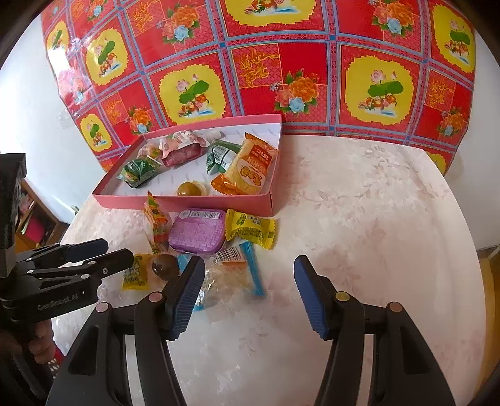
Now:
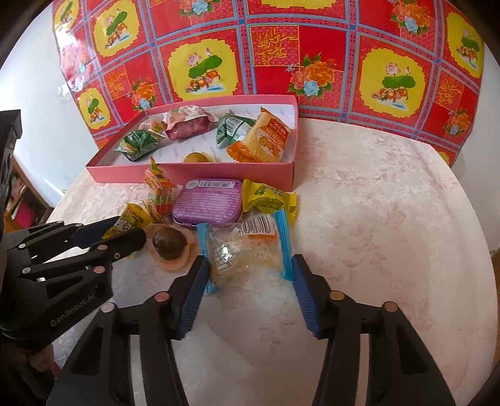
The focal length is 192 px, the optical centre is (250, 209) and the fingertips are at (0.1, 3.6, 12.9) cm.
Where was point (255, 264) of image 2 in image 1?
[232, 285]
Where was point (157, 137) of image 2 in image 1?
[154, 165]
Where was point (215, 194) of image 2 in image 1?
[202, 224]
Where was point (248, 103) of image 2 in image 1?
[237, 125]
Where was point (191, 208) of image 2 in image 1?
[182, 236]
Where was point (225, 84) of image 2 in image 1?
[214, 107]
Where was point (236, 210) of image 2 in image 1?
[219, 239]
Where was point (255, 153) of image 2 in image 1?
[236, 184]
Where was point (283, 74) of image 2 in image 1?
[268, 93]
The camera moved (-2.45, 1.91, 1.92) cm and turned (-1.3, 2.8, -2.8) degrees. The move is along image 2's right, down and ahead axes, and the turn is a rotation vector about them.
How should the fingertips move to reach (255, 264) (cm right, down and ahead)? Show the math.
Same point in image 1: (232, 285)
Lens distortion: small
Without the rotation = (232, 285) rotated by (1.3, -2.8, 2.8) degrees = (219, 279)
Disparity in x = 219 - 255 = -36 px
Pixels from centre = 219 - 250 = -31 px
Depth = (focal length · move right - pixels from centre · move ahead) / disparity = (192 · (-2.45) - (-31) · 1.92) / (-36) = (-470.4 - (-59.52)) / (-36) = -410.88 / (-36) = 11.4 cm
Right of the camera = (x - centre x) · depth / focal length = (255 - 250) · 11.4 / 192 = 0.3 cm
Down from the camera = (y - centre y) · depth / focal length = (264 - 209) · 11.4 / 192 = 3.3 cm
Offset = (right, down, depth) - fingertips = (0.3, 3.3, 11.4) - (0.1, 3.6, 12.9) = (0.2, -0.3, -1.5) cm
Between the fingers? yes
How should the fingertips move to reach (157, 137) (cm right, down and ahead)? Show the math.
Same point in image 1: (154, 165)
Lens distortion: too large to triangulate
Estimated depth ≈ 22.4 cm
Right of the camera ≈ -12.5 cm
Down from the camera ≈ -9.6 cm
Offset = (right, down, depth) - fingertips = (-12.5, -9.6, 22.4) - (0.1, 3.6, 12.9) = (-12.6, -13.2, 9.5) cm
Between the fingers? no
